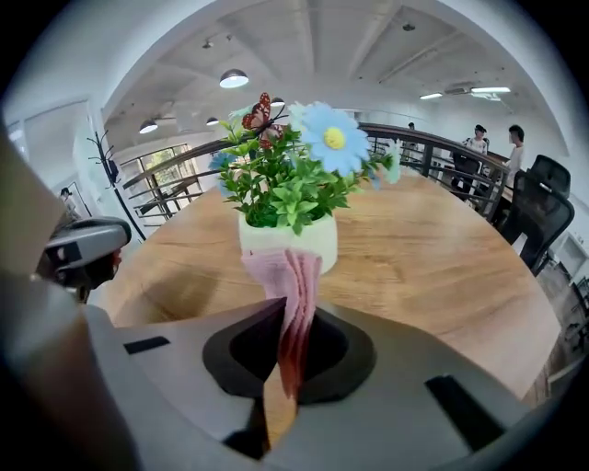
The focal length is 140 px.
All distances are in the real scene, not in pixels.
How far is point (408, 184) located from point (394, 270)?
1.448ft

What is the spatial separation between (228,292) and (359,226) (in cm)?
23.4

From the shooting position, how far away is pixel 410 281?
0.474ft

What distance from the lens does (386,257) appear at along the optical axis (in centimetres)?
18.1

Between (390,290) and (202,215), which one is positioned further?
(202,215)

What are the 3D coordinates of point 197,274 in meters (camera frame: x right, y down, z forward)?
(-0.147, 0.063, 0.179)

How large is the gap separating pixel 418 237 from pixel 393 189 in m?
0.25

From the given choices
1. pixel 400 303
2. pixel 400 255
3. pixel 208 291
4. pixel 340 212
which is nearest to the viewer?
pixel 400 303

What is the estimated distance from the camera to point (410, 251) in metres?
0.18

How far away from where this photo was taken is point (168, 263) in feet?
0.65

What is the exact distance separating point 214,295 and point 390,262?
239 millimetres

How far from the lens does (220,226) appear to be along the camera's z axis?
27.6 cm

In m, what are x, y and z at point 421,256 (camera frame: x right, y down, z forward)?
(0.195, 0.038, 0.174)

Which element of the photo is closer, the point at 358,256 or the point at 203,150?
the point at 358,256

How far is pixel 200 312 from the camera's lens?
0.13 meters

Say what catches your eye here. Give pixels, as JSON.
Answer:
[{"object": "potted plant", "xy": [286, 207]}, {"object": "wooden table", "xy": [441, 248]}, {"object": "folded pink cloth", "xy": [292, 275]}]

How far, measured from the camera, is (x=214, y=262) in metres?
0.20

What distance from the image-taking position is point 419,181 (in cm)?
44.9
